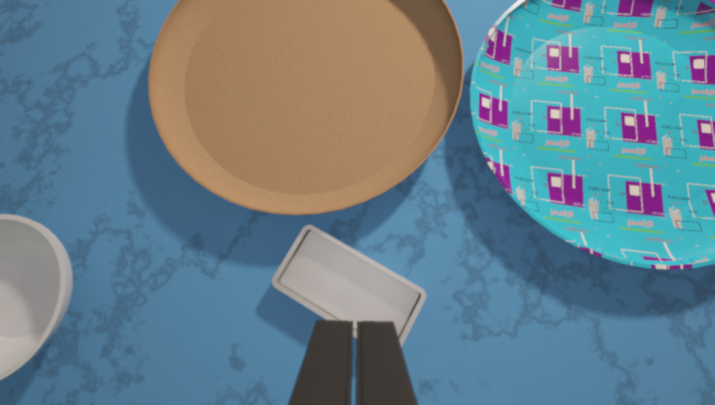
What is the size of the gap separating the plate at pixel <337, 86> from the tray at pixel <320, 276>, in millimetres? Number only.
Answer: 8
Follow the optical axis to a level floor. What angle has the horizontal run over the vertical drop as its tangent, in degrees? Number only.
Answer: 13
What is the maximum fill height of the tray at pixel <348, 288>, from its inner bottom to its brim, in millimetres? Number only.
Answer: 9
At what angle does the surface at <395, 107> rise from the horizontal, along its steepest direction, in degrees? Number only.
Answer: 0
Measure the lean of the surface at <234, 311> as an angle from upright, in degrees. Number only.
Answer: 90
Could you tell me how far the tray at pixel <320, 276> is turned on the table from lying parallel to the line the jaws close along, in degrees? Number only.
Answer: 28
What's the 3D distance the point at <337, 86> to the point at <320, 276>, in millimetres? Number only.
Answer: 140
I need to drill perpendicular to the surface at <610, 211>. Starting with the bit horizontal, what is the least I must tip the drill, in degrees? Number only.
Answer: 87
